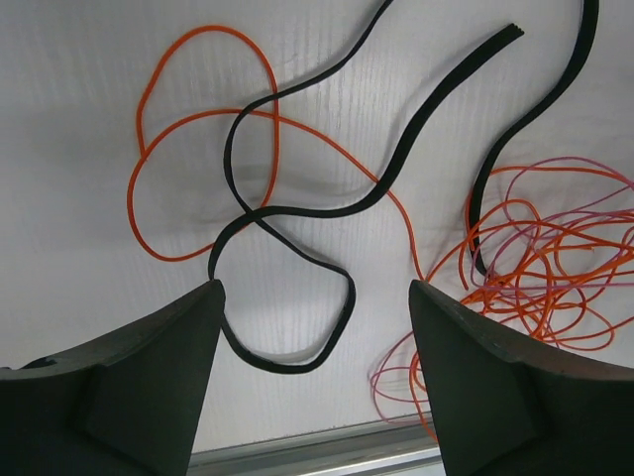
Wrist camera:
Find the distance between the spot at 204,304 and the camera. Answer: 4.9 inches
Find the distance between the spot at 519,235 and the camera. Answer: 8.7 inches
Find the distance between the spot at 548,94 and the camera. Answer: 7.4 inches
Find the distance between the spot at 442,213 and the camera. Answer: 8.0 inches
